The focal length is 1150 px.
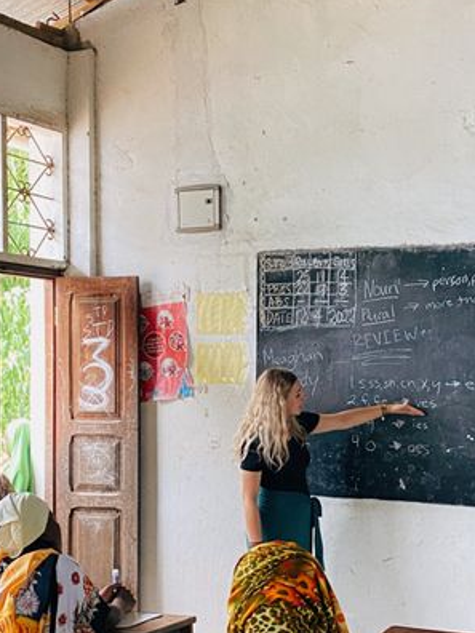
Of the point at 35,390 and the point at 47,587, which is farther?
the point at 35,390

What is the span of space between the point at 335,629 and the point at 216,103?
392 cm

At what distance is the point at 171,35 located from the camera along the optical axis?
228 inches

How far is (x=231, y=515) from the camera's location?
548cm

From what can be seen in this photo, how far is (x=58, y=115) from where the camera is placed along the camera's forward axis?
5.98m

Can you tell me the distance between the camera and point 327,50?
536 centimetres

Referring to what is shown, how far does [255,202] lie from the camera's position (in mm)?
5529

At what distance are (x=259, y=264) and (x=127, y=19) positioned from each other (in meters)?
1.47

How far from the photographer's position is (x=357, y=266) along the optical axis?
5.23m

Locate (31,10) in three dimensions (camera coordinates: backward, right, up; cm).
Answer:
(-604, -104, 155)

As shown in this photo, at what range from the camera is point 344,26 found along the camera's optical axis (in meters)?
5.33

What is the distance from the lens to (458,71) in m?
5.04

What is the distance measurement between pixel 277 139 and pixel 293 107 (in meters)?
0.16

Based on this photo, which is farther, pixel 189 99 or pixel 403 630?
pixel 189 99

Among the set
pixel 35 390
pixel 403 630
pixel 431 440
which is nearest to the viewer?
pixel 403 630

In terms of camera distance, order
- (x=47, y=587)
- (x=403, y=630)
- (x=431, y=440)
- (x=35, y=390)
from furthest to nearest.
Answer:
(x=35, y=390) → (x=431, y=440) → (x=403, y=630) → (x=47, y=587)

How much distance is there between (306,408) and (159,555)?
43.5 inches

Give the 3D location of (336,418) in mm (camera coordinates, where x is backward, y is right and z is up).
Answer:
(-5075, 442, -453)

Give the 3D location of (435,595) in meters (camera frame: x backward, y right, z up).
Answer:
(-4.97, 0.88, -1.24)

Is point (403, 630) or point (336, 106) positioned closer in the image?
point (403, 630)

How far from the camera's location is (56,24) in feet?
19.9

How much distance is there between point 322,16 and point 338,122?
19.4 inches

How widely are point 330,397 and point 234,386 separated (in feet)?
1.72
